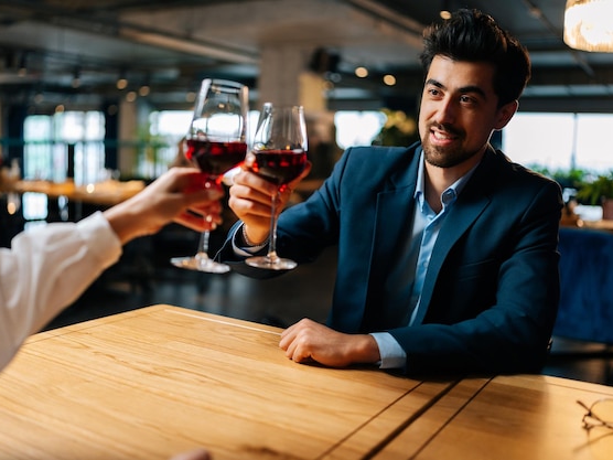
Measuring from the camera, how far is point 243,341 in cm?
141

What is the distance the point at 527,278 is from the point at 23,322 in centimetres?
118

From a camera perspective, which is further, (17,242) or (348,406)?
(348,406)

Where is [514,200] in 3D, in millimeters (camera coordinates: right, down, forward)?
(530, -76, 1735)

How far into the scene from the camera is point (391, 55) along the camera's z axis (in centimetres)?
1408

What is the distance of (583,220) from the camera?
17.5ft

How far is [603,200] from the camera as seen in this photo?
5064 millimetres

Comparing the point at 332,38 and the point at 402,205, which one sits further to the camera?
the point at 332,38

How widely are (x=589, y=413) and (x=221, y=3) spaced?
32.7ft

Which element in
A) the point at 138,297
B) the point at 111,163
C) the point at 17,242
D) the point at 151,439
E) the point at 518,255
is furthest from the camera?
the point at 111,163

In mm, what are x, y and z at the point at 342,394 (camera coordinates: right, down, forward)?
(59, 270, 1113)

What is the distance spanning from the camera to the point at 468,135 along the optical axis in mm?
1823

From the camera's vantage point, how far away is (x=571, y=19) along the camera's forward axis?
3.55 metres

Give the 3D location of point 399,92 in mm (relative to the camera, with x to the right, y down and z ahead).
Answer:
(2609, -3862, 18997)

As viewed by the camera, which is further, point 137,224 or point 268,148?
point 268,148

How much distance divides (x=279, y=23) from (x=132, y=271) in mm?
4625

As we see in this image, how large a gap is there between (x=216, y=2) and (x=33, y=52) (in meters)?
6.29

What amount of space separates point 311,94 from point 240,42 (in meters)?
1.52

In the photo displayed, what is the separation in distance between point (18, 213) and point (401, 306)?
6.93m

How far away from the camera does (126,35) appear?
1148cm

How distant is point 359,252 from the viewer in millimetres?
1856

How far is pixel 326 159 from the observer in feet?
34.0

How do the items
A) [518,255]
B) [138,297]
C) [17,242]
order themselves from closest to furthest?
[17,242], [518,255], [138,297]
